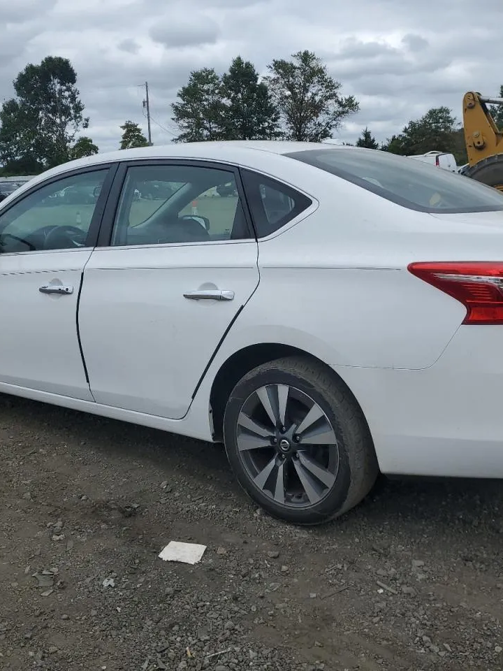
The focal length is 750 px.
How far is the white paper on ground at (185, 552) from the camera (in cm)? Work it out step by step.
Endpoints: (162, 550), (202, 555)
Physical size ≈ 17.0 cm
Size in the image = √((202 - 162)² + (555 - 550)²) = 40 px
Depth = focal length · physical size / size in the image = 750 · 17.0 / 40 = 318.8 cm
